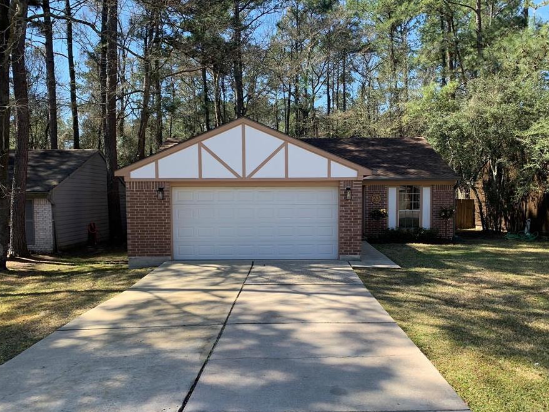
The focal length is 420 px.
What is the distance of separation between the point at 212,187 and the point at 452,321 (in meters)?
7.06

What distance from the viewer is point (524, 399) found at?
11.7 ft

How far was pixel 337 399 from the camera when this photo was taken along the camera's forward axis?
3.62 meters

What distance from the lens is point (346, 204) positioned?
10919 mm

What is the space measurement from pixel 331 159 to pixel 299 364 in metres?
7.08

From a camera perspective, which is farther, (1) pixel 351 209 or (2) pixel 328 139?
(2) pixel 328 139

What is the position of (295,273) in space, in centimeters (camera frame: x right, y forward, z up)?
(46, 937, -150)

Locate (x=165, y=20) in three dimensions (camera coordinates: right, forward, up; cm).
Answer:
(-396, 1565, 669)

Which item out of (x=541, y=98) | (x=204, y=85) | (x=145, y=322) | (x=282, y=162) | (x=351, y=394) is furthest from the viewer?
(x=204, y=85)

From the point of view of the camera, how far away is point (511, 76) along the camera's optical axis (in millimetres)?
16791

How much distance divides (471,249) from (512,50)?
940cm

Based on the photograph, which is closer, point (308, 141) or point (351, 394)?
point (351, 394)

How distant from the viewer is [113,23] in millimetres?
16906

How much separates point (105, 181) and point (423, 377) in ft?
60.7

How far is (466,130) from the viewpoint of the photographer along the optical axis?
1681 centimetres

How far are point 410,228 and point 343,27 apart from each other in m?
17.6

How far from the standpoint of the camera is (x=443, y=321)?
5.97 m

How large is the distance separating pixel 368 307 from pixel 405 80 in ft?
74.8

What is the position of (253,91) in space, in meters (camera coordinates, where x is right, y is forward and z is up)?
(-1.27, 26.45, 7.04)

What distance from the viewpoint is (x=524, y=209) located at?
1823 cm

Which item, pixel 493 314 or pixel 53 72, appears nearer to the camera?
pixel 493 314

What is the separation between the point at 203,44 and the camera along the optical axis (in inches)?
671

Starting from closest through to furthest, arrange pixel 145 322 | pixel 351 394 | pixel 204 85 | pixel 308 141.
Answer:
1. pixel 351 394
2. pixel 145 322
3. pixel 308 141
4. pixel 204 85
